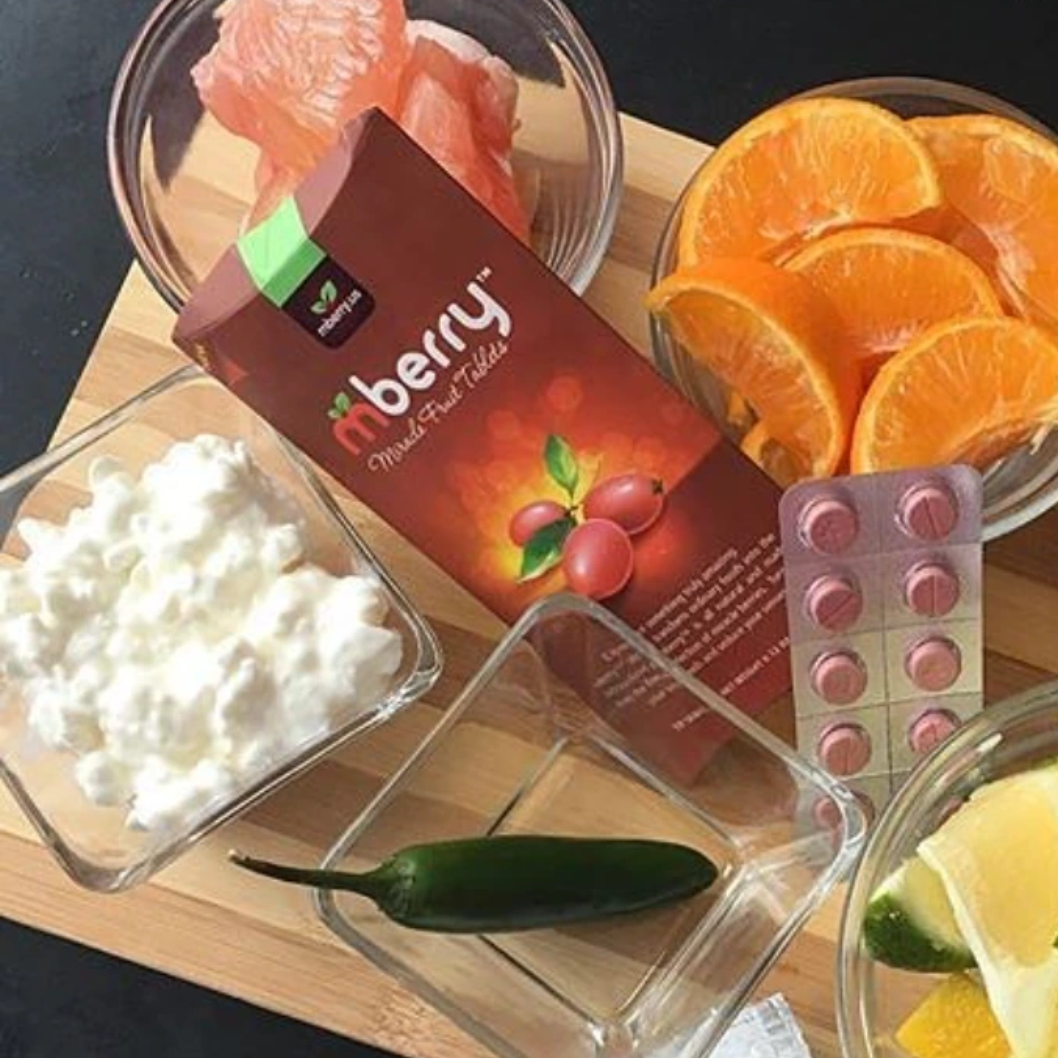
How far off is the point at column 605, row 877 from whoever took this picture? A rough figure will do. Spell it out.
sixty centimetres
Next, the distance between the point at column 632, row 585 and the square glass bowl near column 604, row 780. A rough figure will do. Spell it out.
four centimetres
What's the range from the camera to the square glass bowl near column 604, row 780? A rough figure will do. Spell it out.
sixty-one centimetres
What distance separates the red product packaging near column 493, row 410 from the camera? A rough figure will do. Spell it out.
fifty-eight centimetres
